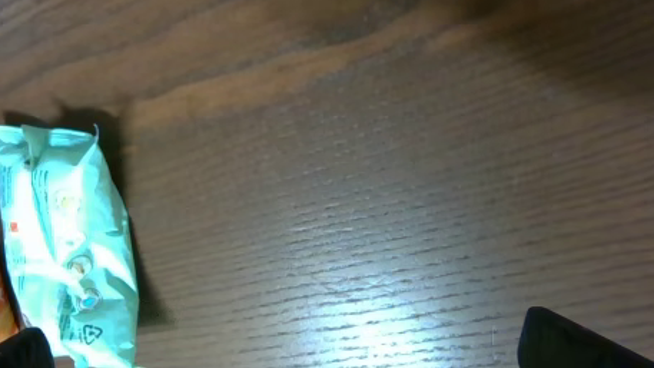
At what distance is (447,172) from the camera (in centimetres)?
18.7

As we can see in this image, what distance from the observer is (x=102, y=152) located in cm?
19.9

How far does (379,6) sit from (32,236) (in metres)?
0.189

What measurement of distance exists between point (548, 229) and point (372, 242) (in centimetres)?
6.6

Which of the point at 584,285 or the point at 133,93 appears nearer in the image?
the point at 584,285

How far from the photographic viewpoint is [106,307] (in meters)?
0.212

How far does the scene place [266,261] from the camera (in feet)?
0.693

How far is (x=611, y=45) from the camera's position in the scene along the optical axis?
0.168 meters

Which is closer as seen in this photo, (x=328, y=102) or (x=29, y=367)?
(x=29, y=367)

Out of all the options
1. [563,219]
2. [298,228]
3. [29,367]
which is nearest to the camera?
[29,367]

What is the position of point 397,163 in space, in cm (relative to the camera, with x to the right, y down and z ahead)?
(2.7, -0.8, 19.1)

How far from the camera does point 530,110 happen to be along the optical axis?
177 mm

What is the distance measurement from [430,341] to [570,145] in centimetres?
9.5

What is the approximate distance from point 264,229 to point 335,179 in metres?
0.041

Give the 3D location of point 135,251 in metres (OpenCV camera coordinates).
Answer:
(-0.098, 0.034, 0.227)

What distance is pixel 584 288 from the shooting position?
184 millimetres

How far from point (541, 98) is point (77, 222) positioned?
19.8 cm

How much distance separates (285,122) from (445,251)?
0.084 m

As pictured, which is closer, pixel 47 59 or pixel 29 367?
pixel 29 367

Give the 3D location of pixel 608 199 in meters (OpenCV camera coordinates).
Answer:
(0.100, 0.006, 0.177)

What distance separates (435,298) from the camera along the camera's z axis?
19.7cm

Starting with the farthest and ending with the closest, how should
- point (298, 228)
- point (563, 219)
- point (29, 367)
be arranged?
1. point (298, 228)
2. point (563, 219)
3. point (29, 367)

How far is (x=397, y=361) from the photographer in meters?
0.206
